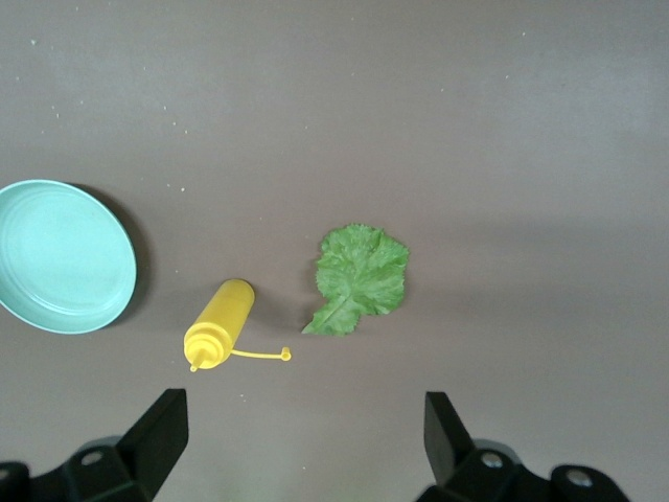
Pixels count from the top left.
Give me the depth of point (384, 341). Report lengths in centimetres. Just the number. 54.6
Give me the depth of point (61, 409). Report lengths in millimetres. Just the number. 588
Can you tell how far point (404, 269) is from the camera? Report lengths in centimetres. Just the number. 50.8
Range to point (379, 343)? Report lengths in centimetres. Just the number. 54.7
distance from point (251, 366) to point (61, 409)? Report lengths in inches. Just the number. 11.7
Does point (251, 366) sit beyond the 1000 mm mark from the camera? no
